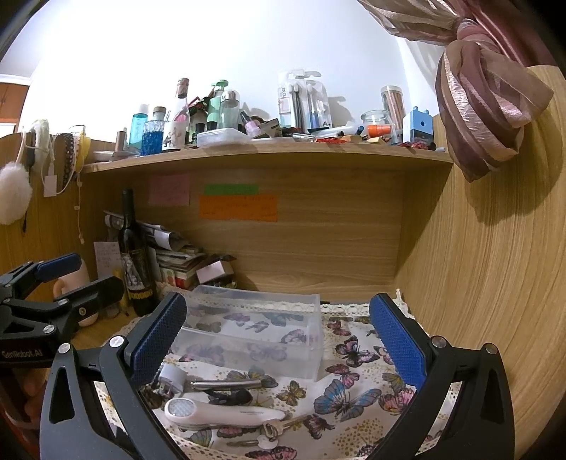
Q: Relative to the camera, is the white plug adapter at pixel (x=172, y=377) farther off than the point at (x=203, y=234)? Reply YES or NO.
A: NO
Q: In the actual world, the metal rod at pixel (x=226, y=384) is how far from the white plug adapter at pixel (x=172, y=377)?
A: About 7.9 centimeters
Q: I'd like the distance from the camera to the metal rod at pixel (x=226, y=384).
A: About 25.3 centimeters
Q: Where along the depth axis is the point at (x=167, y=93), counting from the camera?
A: About 50.3 centimeters
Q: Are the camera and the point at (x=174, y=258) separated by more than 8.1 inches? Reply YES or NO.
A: YES
